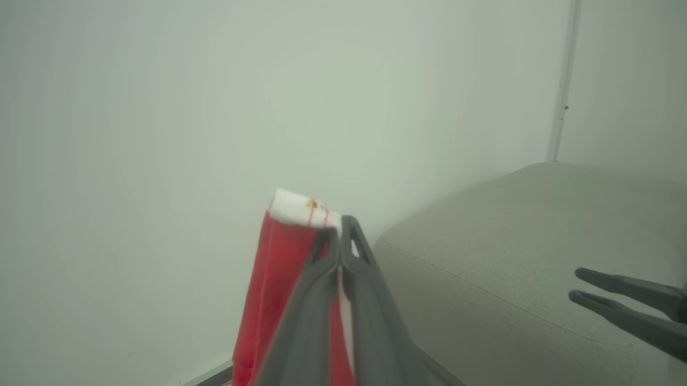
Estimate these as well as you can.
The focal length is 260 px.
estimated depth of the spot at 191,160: 0.521 meters.
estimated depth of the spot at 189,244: 0.561 meters.
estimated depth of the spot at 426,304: 0.559 meters.
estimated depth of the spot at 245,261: 0.650 meters.
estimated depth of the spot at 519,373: 0.413 meters.
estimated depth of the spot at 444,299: 0.530 meters.
